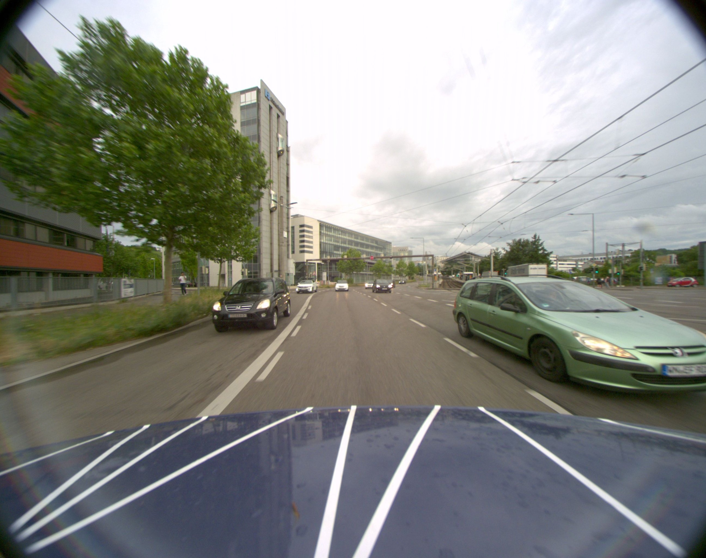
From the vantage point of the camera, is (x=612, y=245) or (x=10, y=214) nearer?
(x=10, y=214)

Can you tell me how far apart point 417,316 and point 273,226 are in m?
51.2

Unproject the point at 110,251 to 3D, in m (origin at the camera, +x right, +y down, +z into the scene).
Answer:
(-30.52, -3.85, 31.04)

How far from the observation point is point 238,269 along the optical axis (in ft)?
178

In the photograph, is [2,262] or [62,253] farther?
[62,253]

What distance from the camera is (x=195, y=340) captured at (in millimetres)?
7188

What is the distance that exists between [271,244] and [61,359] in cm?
5098

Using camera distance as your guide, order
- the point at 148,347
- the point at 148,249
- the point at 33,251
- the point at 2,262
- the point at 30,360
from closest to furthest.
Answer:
1. the point at 30,360
2. the point at 148,347
3. the point at 148,249
4. the point at 2,262
5. the point at 33,251

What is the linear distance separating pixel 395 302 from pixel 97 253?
34.9 m

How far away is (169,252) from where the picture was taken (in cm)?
1036

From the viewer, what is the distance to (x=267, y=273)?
52426 millimetres

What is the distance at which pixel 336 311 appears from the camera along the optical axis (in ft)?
41.4

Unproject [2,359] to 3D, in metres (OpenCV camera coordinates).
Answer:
(-7.10, 1.56, 4.99)

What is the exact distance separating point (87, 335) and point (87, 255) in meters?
30.4

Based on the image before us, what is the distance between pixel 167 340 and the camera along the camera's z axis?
7.50 metres

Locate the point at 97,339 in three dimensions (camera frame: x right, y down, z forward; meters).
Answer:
(-6.30, 1.41, 6.09)

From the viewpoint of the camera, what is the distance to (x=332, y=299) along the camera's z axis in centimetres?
1899

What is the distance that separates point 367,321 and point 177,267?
80762 mm

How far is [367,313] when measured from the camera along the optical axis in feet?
39.4

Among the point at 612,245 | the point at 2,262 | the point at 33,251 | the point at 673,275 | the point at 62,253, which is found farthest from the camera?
the point at 612,245

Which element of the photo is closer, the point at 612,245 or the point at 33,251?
the point at 33,251

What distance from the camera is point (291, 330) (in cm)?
820

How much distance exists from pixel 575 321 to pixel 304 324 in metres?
7.53
